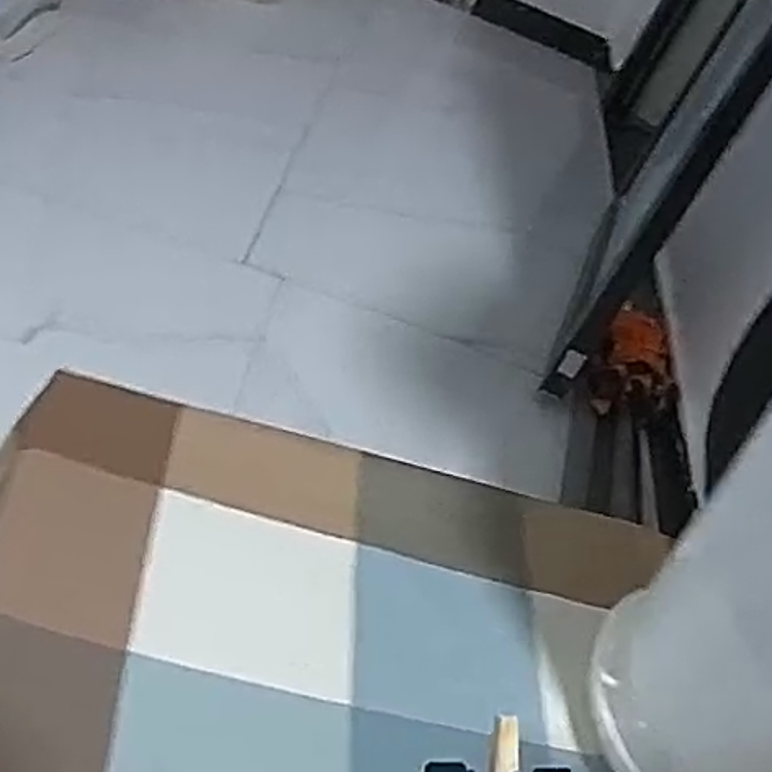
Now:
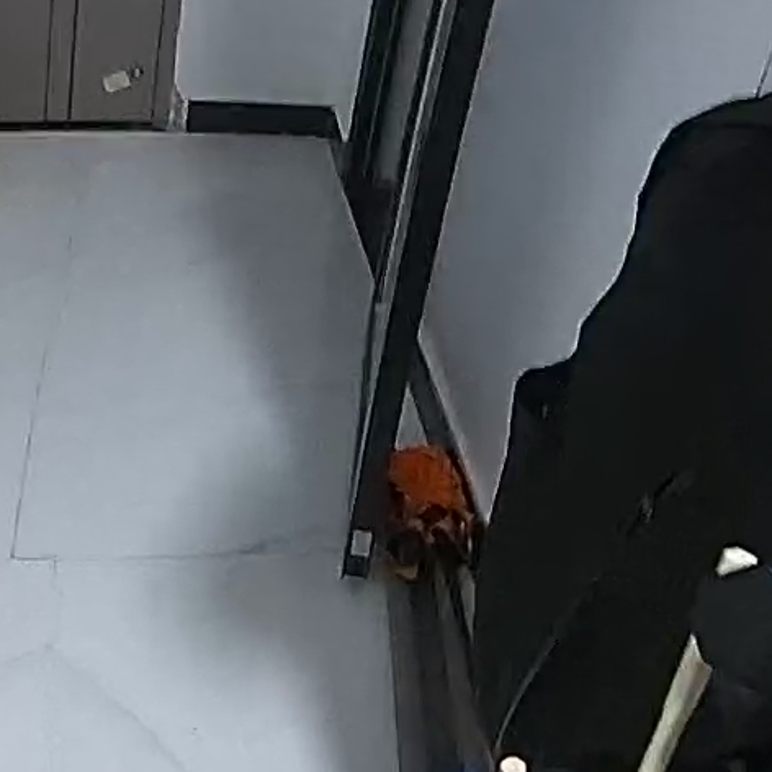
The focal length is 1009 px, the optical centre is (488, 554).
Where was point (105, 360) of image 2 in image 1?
[362, 152]
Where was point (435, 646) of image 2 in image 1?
[608, 471]
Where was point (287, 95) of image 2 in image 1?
[571, 15]
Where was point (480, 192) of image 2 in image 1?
[760, 122]
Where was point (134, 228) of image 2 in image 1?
[408, 66]
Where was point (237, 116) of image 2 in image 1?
[520, 17]
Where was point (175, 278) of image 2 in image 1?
[437, 117]
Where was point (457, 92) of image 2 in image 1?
out of view
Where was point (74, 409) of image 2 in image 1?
[326, 176]
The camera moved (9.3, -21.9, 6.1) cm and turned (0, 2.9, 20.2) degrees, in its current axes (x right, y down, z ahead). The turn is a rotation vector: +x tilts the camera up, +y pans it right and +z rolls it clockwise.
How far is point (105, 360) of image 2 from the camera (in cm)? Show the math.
Same point in image 1: (362, 152)
Lens distortion: too large to triangulate
Depth ≈ 138.4 cm
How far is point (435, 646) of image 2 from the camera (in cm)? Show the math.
Same point in image 1: (608, 471)
Lens distortion: small
Corrected for the turn = (608, 471) rotated by (0, -2.9, -20.2) degrees = (522, 444)
Shift in y = 444 − 646 = -202 px
Pixels from centre = 444 − 554 = -110 px
Depth = (focal length × move down − pixels from centre × move ahead) / shift = (1009 × (-21.9) − (-110) × 6.1) / (-202) = (-22097.1 − (-671)) / (-202) = -21426.1 / (-202) = 106.1 cm
